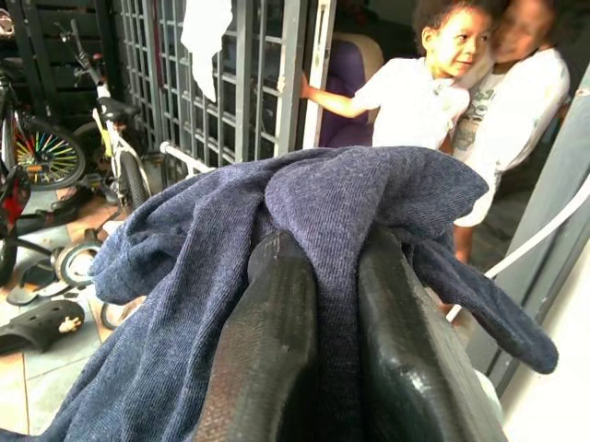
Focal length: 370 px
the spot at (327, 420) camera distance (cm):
6
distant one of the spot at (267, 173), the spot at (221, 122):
spot at (221, 122)
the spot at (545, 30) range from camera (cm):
90
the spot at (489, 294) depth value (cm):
12
